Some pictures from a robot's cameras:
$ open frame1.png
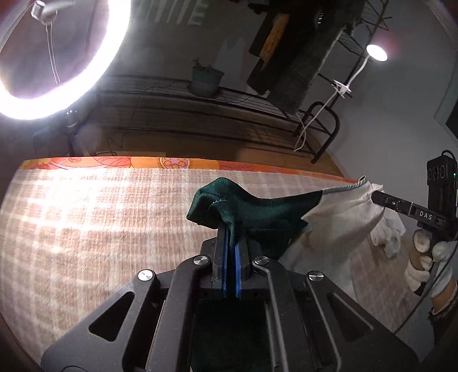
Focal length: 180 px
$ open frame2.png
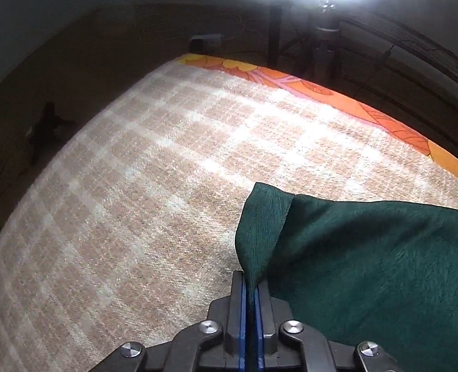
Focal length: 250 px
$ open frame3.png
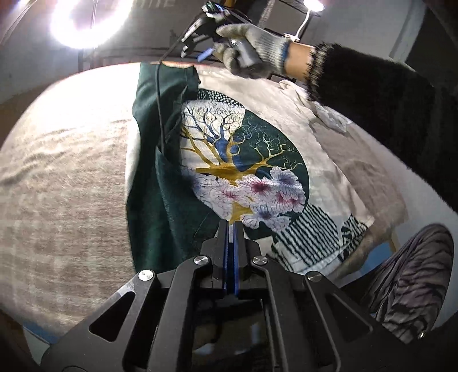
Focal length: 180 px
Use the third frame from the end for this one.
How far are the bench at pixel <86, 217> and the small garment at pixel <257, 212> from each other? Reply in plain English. The estimated distance from the small garment at pixel <257, 212> to the bench at pixel <86, 217> is 0.219 metres.
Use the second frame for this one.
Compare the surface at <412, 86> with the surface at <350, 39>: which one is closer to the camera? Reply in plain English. Comparing the surface at <412, 86> and the surface at <350, 39>, the smaller distance from the camera belongs to the surface at <412, 86>.
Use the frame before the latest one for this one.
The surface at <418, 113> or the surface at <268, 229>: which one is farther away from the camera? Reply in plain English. Comparing the surface at <418, 113> with the surface at <268, 229>, the object at greater depth is the surface at <418, 113>.
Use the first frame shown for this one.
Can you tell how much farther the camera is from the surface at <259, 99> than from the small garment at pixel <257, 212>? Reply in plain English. Along the viewing axis, the surface at <259, 99> lies beyond the small garment at pixel <257, 212> by 0.860 metres.
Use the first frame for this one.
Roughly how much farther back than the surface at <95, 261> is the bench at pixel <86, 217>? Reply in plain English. From the camera, the bench at pixel <86, 217> is more distant than the surface at <95, 261> by 0.028 metres.
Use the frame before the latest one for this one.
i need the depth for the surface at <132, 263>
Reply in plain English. The depth of the surface at <132, 263> is 0.146 metres.
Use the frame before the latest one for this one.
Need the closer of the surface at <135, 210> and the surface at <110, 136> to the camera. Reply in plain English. Of the surface at <135, 210> and the surface at <110, 136>, the one in front from the camera's view is the surface at <135, 210>.
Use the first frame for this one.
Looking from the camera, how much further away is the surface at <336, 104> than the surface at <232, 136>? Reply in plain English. The surface at <336, 104> is more remote from the camera than the surface at <232, 136> by 0.297 metres.
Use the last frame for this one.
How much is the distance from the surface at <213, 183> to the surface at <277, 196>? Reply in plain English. distance from the surface at <213, 183> to the surface at <277, 196> is roughly 0.084 metres
